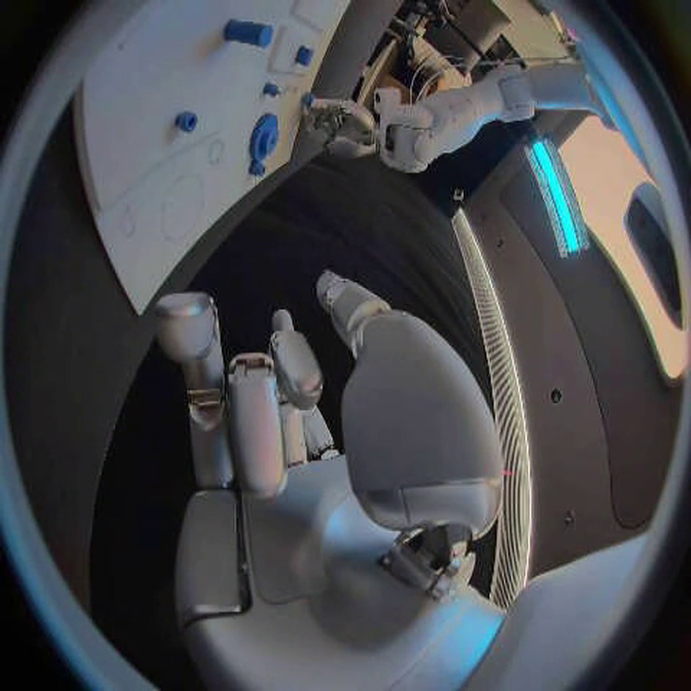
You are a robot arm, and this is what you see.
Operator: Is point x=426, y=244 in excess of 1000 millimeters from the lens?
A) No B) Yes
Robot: B)
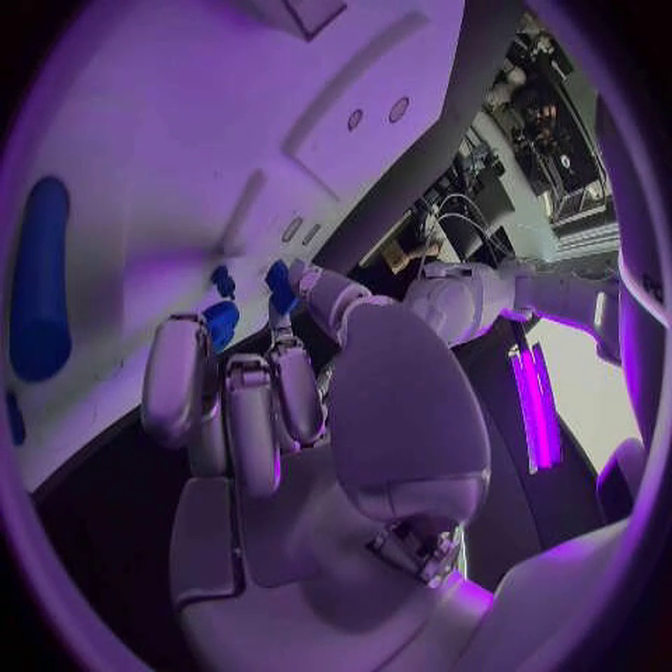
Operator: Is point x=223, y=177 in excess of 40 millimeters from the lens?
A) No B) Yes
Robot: B)
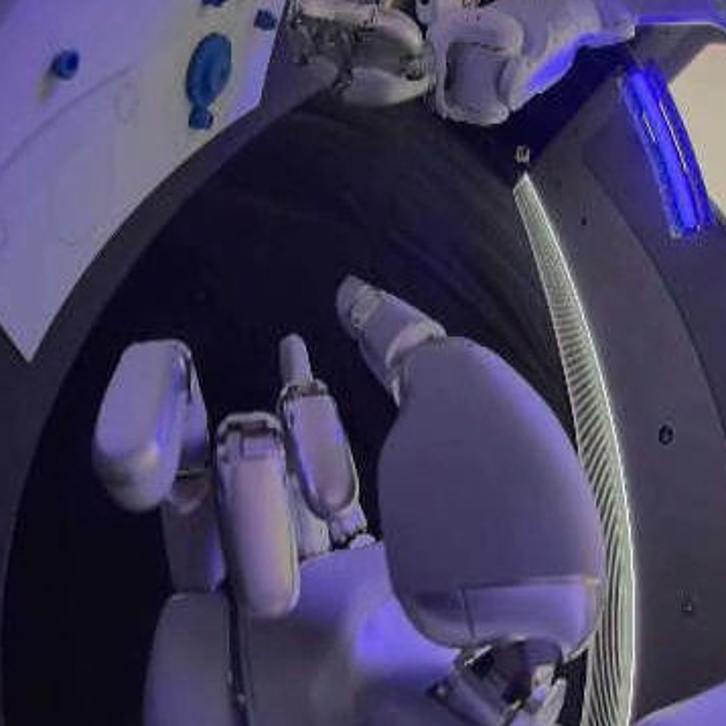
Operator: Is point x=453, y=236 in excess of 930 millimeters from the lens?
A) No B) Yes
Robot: B)
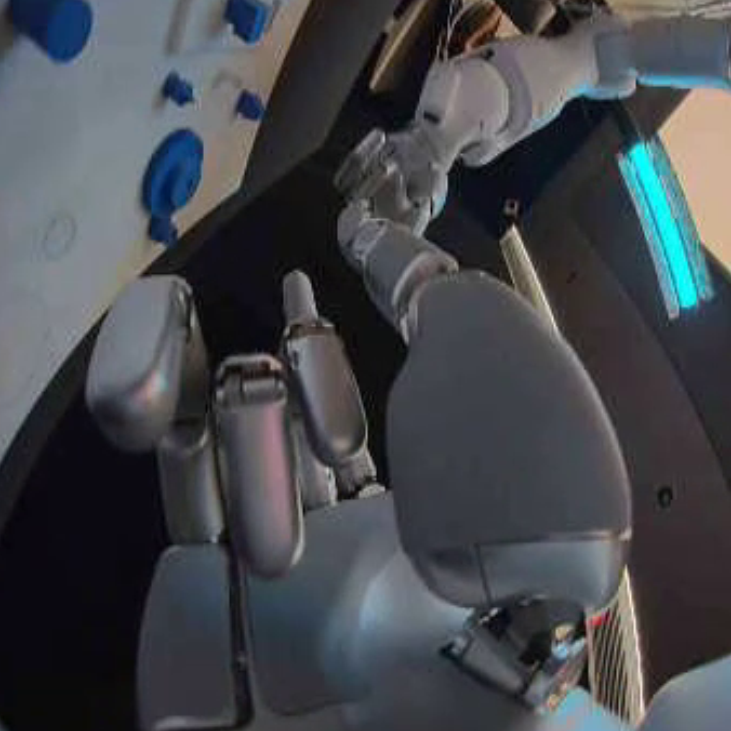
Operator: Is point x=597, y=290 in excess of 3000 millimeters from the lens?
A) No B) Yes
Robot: A)
